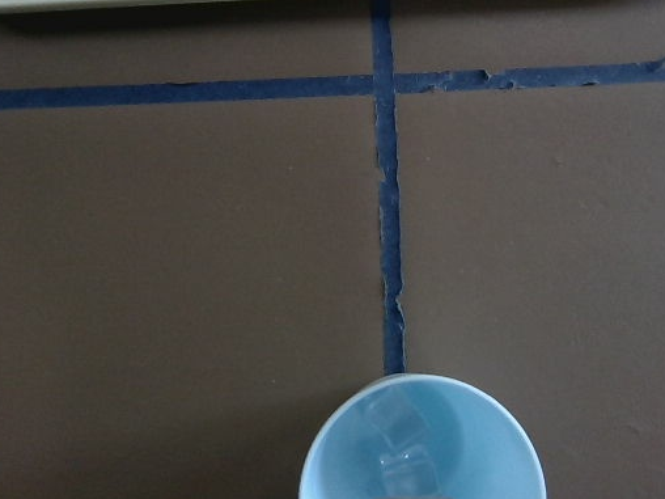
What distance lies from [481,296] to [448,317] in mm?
18

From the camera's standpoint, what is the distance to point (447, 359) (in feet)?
0.896

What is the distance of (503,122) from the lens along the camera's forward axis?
10.99 inches

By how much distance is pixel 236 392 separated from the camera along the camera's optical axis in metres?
0.278

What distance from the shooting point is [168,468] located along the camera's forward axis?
27.7 cm

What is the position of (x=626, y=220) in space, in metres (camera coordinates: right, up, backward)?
(0.135, 0.013, -0.273)

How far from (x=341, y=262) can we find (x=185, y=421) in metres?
0.100

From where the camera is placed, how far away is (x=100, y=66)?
29.3 centimetres

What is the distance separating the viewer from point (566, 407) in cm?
26.9

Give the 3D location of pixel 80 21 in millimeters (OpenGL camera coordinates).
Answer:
(-122, 110, -295)

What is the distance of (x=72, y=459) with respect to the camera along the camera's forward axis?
0.919 ft

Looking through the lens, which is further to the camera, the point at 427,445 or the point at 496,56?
the point at 496,56

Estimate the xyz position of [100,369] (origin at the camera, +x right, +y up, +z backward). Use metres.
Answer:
(-0.105, -0.055, -0.282)

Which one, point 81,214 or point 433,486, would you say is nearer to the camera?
point 433,486

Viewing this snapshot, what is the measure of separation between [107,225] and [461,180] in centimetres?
16.6

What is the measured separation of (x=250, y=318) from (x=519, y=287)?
123 mm

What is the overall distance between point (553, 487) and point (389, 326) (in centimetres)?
10.0

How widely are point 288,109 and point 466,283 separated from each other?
0.117 meters

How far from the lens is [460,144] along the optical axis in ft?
0.918

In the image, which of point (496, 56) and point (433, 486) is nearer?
point (433, 486)

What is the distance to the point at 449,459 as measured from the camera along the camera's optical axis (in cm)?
25.8
